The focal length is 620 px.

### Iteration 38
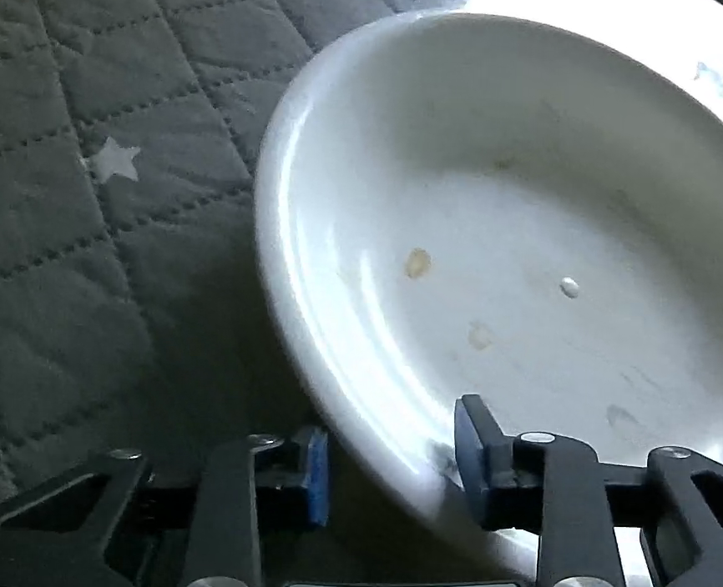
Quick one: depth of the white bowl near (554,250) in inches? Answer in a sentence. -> From the viewpoint of this photo, the white bowl near (554,250) is 8.8 inches away.
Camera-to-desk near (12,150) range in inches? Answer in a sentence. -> From where the picture was taken, the desk near (12,150) is about 7.8 inches away.
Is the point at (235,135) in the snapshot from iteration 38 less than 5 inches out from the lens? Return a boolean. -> false

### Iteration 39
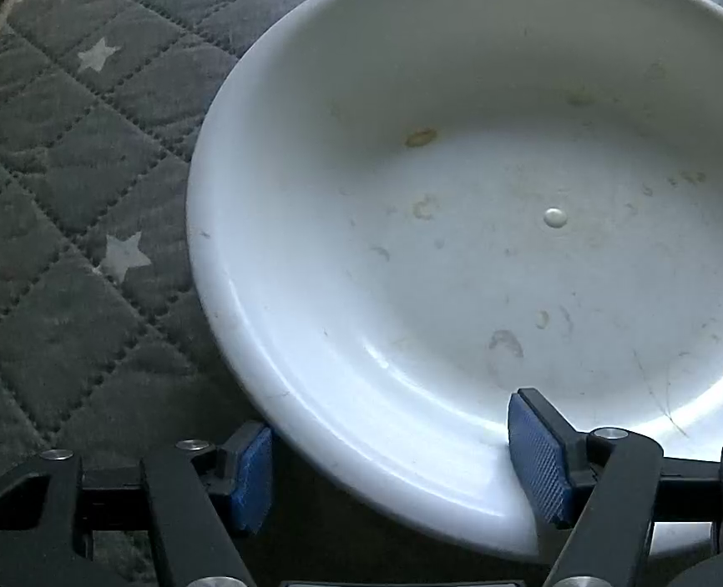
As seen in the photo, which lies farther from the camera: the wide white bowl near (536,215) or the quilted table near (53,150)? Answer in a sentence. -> Comparing the wide white bowl near (536,215) with the quilted table near (53,150), the object at greater depth is the quilted table.

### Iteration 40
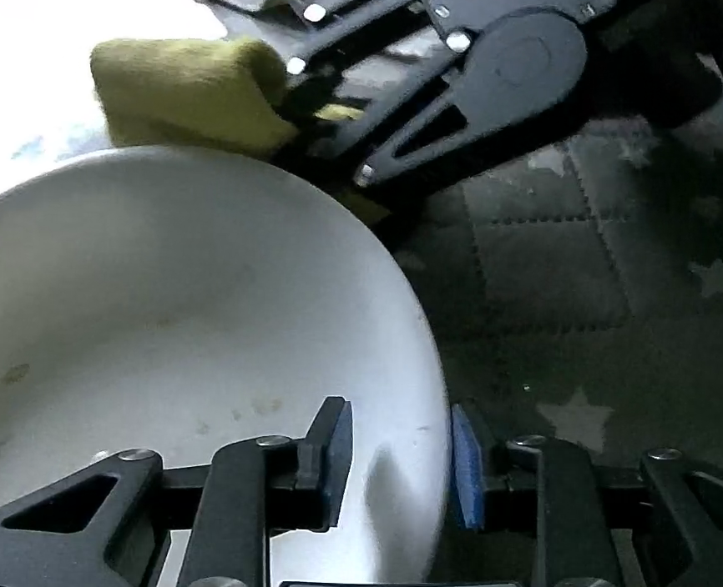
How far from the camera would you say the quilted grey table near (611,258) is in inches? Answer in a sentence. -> Looking through the camera, the quilted grey table near (611,258) is about 9.3 inches away.
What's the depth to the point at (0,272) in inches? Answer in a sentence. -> The camera is separated from the point at (0,272) by 8.1 inches.
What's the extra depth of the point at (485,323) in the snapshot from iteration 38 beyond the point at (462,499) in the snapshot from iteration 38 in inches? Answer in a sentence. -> Subtracting the depth of the point at (462,499) in the snapshot from iteration 38 from that of the point at (485,323) in the snapshot from iteration 38 gives 3.1 inches.

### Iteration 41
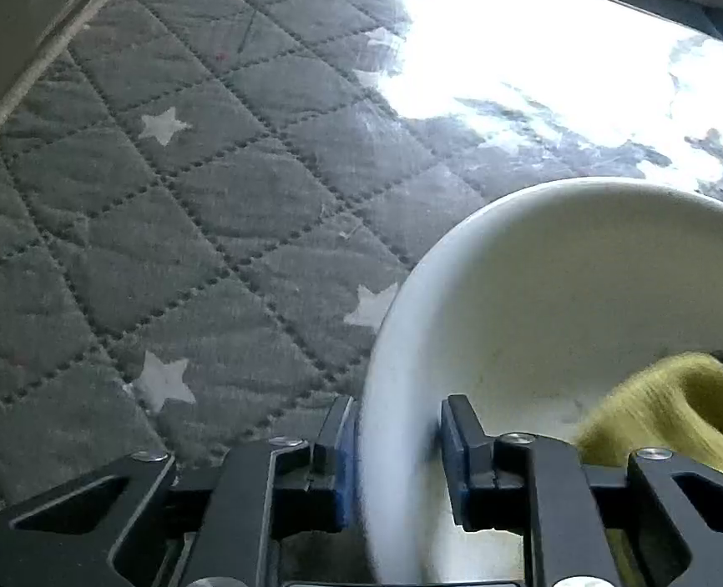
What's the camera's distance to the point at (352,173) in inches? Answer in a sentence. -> The range from the camera to the point at (352,173) is 10.1 inches.
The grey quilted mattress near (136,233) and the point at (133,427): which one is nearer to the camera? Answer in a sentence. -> Of the grey quilted mattress near (136,233) and the point at (133,427), the lower depth value goes to the point at (133,427).
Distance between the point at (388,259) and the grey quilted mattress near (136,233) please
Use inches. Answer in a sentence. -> The vector from the point at (388,259) to the grey quilted mattress near (136,233) has a length of 3.7 inches.
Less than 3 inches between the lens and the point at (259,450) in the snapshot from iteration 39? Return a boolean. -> false
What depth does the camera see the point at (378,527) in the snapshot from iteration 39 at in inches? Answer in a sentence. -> The depth of the point at (378,527) in the snapshot from iteration 39 is 6.5 inches.

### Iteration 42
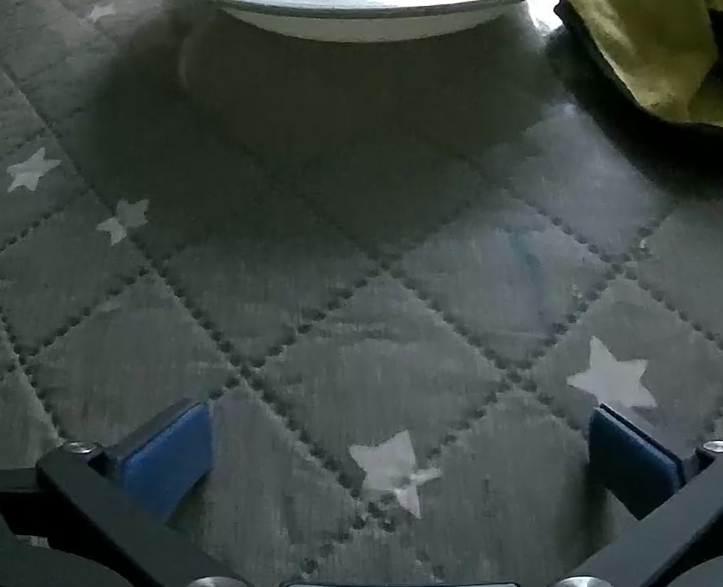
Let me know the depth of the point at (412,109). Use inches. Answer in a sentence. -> The point at (412,109) lies at roughly 9.4 inches from the camera.

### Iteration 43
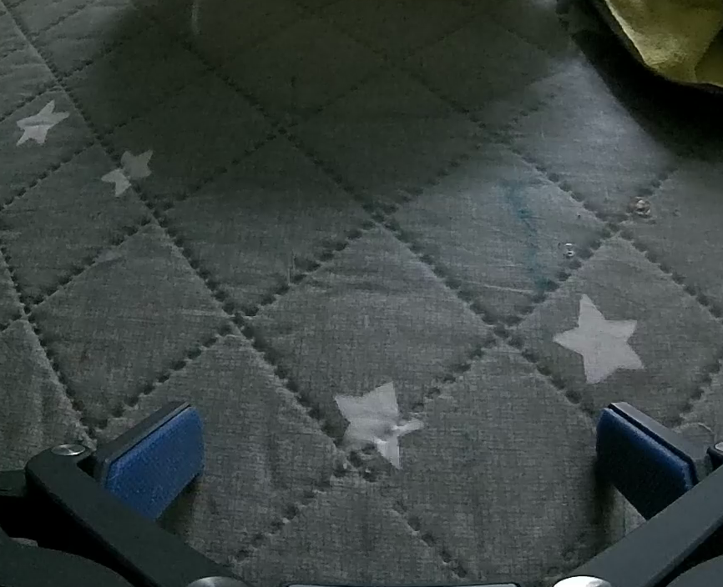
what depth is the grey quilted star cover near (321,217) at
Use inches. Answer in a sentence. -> Along the camera's viewing axis, the grey quilted star cover near (321,217) is 7.7 inches out.
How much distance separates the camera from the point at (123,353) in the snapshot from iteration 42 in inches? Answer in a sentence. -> Along the camera's viewing axis, the point at (123,353) in the snapshot from iteration 42 is 7.0 inches out.
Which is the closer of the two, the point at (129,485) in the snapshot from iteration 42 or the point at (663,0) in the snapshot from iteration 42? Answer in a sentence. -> Of the point at (129,485) in the snapshot from iteration 42 and the point at (663,0) in the snapshot from iteration 42, the camera is closer to the point at (129,485) in the snapshot from iteration 42.
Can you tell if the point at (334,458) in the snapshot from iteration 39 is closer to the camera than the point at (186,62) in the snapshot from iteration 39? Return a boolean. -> true
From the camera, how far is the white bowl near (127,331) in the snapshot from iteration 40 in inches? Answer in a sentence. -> The white bowl near (127,331) in the snapshot from iteration 40 appears at a camera distance of 8.3 inches.
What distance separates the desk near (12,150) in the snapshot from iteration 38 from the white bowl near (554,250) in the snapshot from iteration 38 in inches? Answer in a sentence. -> distance from the desk near (12,150) in the snapshot from iteration 38 to the white bowl near (554,250) in the snapshot from iteration 38 is roughly 8.0 inches
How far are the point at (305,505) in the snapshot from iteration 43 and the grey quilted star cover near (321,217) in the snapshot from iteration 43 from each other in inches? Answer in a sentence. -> The actual distance between the point at (305,505) in the snapshot from iteration 43 and the grey quilted star cover near (321,217) in the snapshot from iteration 43 is close to 3.5 inches.
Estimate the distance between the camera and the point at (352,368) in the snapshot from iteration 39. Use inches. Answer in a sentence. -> The z-distance from the camera to the point at (352,368) in the snapshot from iteration 39 is 6.8 inches.
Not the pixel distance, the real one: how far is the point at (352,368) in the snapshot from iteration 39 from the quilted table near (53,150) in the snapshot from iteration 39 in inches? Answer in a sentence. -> The direct distance between the point at (352,368) in the snapshot from iteration 39 and the quilted table near (53,150) in the snapshot from iteration 39 works out to 6.7 inches.
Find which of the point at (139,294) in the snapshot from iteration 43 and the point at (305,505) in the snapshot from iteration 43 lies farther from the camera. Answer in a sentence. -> Measured from the camera, the farther of the point at (139,294) in the snapshot from iteration 43 and the point at (305,505) in the snapshot from iteration 43 is the point at (139,294) in the snapshot from iteration 43.
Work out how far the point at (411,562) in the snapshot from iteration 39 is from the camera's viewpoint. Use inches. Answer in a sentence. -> The camera sees the point at (411,562) in the snapshot from iteration 39 at a depth of 6.3 inches.
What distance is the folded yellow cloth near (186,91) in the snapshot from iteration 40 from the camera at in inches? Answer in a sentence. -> The folded yellow cloth near (186,91) in the snapshot from iteration 40 is at a depth of 8.4 inches.
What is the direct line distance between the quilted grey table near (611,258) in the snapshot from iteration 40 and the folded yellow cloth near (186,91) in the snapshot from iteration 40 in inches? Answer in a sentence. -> A straight line from the quilted grey table near (611,258) in the snapshot from iteration 40 to the folded yellow cloth near (186,91) in the snapshot from iteration 40 would be 6.9 inches long.
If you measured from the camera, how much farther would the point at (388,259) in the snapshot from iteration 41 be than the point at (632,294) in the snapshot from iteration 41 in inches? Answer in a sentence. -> The depth offset of the point at (388,259) in the snapshot from iteration 41 relative to the point at (632,294) in the snapshot from iteration 41 is 1.2 inches.
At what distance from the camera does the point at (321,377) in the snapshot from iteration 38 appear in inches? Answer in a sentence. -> The depth of the point at (321,377) in the snapshot from iteration 38 is 5.3 inches.
